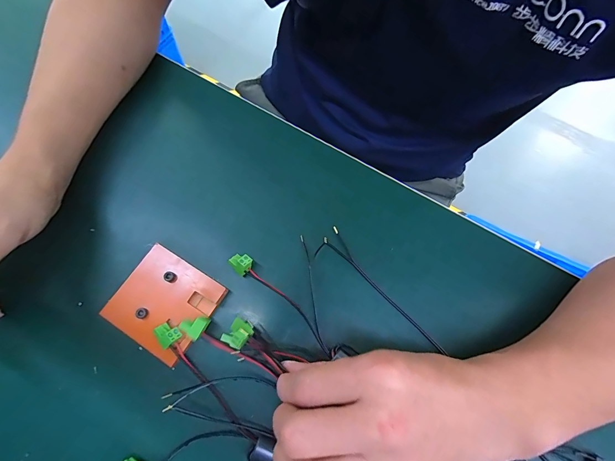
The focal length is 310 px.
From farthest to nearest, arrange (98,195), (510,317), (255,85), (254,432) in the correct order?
(255,85), (98,195), (510,317), (254,432)

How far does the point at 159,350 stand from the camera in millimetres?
247

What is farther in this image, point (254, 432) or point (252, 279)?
point (252, 279)

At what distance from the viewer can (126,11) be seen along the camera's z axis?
12.00 inches

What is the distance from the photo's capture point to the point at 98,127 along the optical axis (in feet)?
1.018

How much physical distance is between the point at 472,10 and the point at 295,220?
7.85 inches

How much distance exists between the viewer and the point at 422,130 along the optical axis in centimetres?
35.3

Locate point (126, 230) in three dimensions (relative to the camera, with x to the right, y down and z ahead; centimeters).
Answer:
(-16.7, 0.0, 29.1)

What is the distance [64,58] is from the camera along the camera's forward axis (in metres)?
0.273

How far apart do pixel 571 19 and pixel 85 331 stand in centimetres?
39.6

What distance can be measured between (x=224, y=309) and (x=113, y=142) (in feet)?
0.675

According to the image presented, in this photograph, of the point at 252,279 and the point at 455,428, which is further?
the point at 252,279

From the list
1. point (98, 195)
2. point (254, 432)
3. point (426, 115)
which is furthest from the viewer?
point (426, 115)

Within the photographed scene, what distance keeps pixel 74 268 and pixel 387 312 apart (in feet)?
0.906

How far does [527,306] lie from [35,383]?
40.6 centimetres

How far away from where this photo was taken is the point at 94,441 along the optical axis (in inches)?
9.31

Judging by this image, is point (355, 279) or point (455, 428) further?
point (355, 279)

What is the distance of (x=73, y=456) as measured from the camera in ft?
0.766

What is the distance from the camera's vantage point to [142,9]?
315 millimetres

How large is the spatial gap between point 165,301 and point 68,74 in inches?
8.51

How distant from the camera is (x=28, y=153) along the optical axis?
0.816 ft

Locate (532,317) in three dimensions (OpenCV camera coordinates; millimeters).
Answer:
(183, 71, 256)

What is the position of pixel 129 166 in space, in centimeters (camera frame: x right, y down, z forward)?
(-17.9, -6.4, 31.7)
